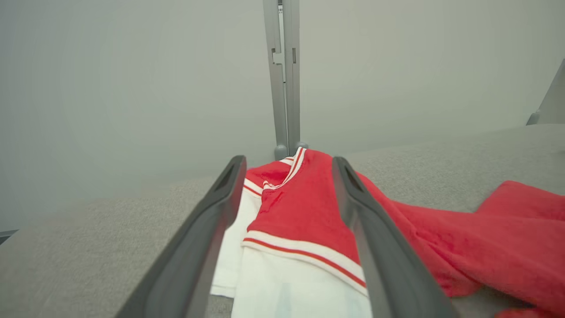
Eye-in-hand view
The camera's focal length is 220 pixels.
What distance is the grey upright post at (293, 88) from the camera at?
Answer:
57.3cm
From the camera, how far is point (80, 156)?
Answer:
57.4cm
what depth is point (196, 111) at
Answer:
56.4cm
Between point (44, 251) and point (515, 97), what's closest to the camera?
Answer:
point (44, 251)
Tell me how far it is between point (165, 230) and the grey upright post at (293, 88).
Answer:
45.3cm
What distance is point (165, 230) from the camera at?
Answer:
23.4cm
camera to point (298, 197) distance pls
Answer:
24.2cm
